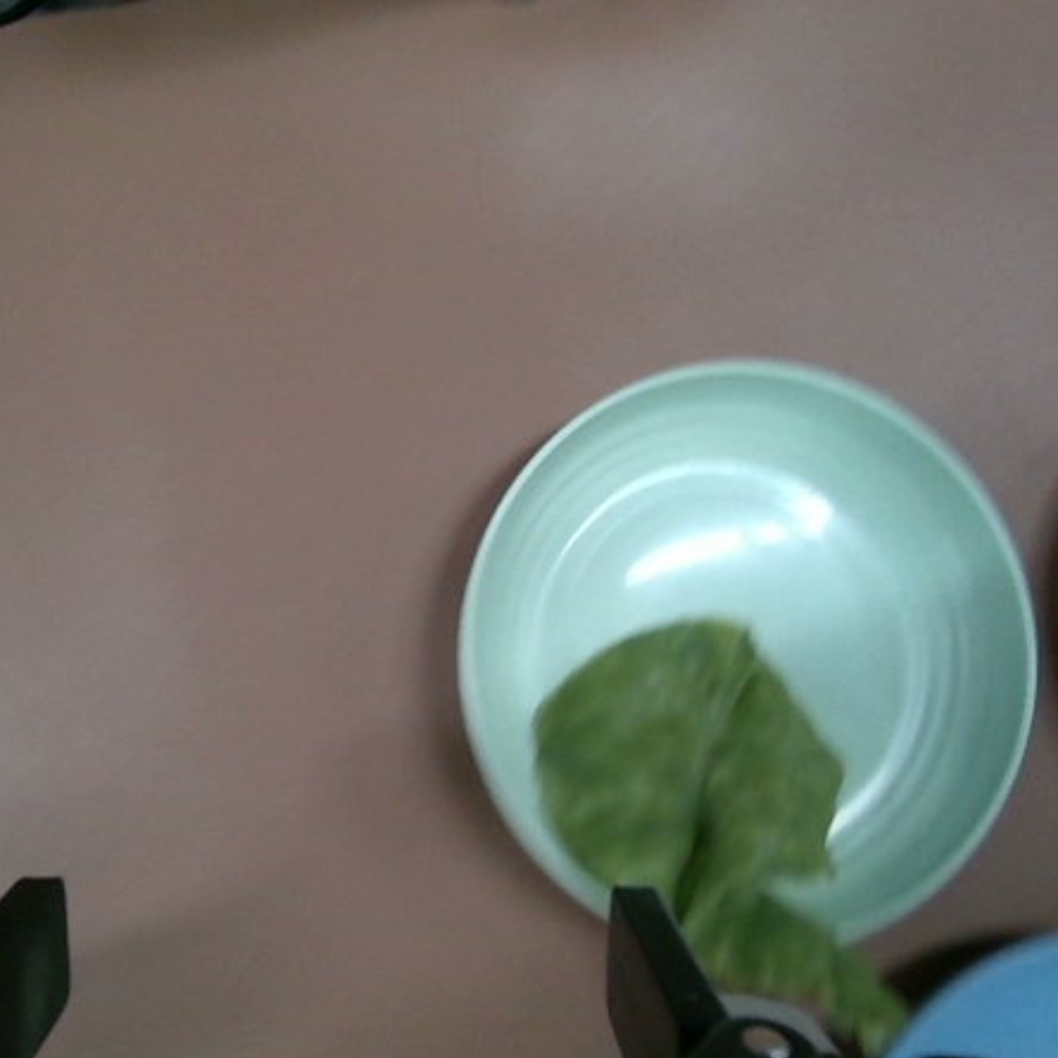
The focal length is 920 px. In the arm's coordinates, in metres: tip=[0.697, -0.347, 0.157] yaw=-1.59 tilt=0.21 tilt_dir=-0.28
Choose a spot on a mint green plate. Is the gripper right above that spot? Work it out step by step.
Mint green plate: pixel (745, 512)
Going straight down, the gripper lands at: (345, 809)
Error right in the image ~ 0.146 m
Error up in the image ~ 0.103 m
Image right, in the arm's axes = (cos(yaw), sin(yaw)) = (cos(-1.59), sin(-1.59)) = (-0.019, -1.000)
Image up, in the arm's axes = (-sin(yaw), cos(yaw)) = (1.000, -0.019)
Move = error right * image right + error up * image up = 0.146 * (-0.019, -1.000) + 0.103 * (1.000, -0.019) = (0.100, -0.148) m
Goal = tip + move = (0.697, -0.347) + (0.100, -0.148) = (0.797, -0.495) m
Distance to move = sqrt(0.100**2 + (-0.148)**2) = 0.179 m
Lined up (within 0.02 m)? 0.179 >= 0.02, so no
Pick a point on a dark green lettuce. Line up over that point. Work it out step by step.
Dark green lettuce: pixel (688, 776)
Going straight down, the gripper lands at: (345, 809)
Error right in the image ~ 0.120 m
Error up in the image ~ 0.009 m
Image right, in the arm's axes = (cos(yaw), sin(yaw)) = (cos(-1.59), sin(-1.59)) = (-0.019, -1.000)
Image up, in the arm's axes = (-sin(yaw), cos(yaw)) = (1.000, -0.019)
Move = error right * image right + error up * image up = 0.120 * (-0.019, -1.000) + 0.009 * (1.000, -0.019) = (0.007, -0.120) m
Goal = tip + move = (0.697, -0.347) + (0.007, -0.120) = (0.704, -0.467) m
Distance to move = sqrt(0.007**2 + (-0.120)**2) = 0.120 m
Lined up already (within 0.02 m)? 0.120 >= 0.02, so no
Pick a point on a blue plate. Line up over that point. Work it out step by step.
Blue plate: pixel (1037, 1025)
Going straight down, the gripper lands at: (345, 809)
Error right in the image ~ 0.243 m
Error up in the image ~ -0.080 m
Image right, in the arm's axes = (cos(yaw), sin(yaw)) = (cos(-1.59), sin(-1.59)) = (-0.019, -1.000)
Image up, in the arm's axes = (-sin(yaw), cos(yaw)) = (1.000, -0.019)
Move = error right * image right + error up * image up = 0.243 * (-0.019, -1.000) + (-0.080) * (1.000, -0.019) = (-0.085, -0.241) m
Goal = tip + move = (0.697, -0.347) + (-0.085, -0.241) = (0.612, -0.588) m
Distance to move = sqrt((-0.085)**2 + (-0.241)**2) = 0.256 m
Lined up already (within 0.02 m)? 0.256 >= 0.02, so no
